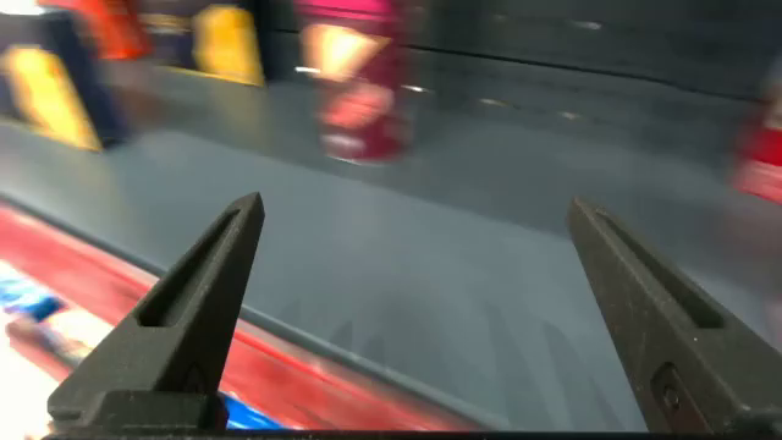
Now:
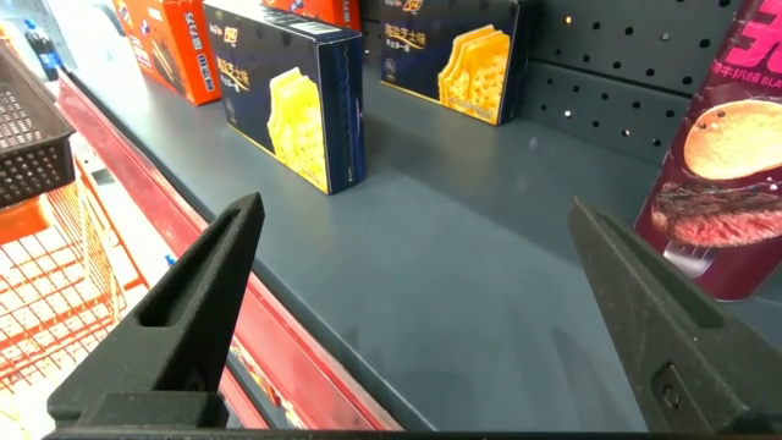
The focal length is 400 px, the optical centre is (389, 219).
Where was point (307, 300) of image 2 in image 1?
[68, 211]
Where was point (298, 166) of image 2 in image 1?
[70, 132]
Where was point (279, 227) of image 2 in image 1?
[50, 175]
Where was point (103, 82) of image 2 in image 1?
out of view
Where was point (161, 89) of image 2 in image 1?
out of view
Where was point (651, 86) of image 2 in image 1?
hidden
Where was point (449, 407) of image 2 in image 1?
[165, 244]
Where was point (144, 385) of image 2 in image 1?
on the gripper
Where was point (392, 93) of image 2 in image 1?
[171, 74]
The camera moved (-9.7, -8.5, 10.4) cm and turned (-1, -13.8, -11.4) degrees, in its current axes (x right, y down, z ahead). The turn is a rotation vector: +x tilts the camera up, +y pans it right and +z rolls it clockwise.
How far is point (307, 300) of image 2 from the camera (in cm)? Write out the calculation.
Same point in image 1: (68, 211)
Lens distortion: small
With the camera's turn undone = (68, 211) rotated by (1, 13.8, 11.4) degrees = (209, 160)
Disparity in y = 160 - 300 = -140 px
Pixels from centre = 160 - 219 = -59 px
Depth = (focal length × move down - pixels from centre × move ahead) / disparity = (400 × (-8.5) - (-59) × 10.4) / (-140) = (-3400 - (-613.6)) / (-140) = -2786.4 / (-140) = 19.9 cm
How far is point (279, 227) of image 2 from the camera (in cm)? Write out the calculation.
Same point in image 1: (50, 175)
Lens distortion: small
With the camera's turn undone = (50, 175) rotated by (1, 13.8, 11.4) degrees = (202, 127)
Disparity in y = 127 - 227 = -100 px
Pixels from centre = 127 - 219 = -92 px
Depth = (focal length × move down - pixels from centre × move ahead) / disparity = (400 × (-8.5) - (-92) × 10.4) / (-100) = (-3400 - (-956.8)) / (-100) = -2443.2 / (-100) = 24.4 cm
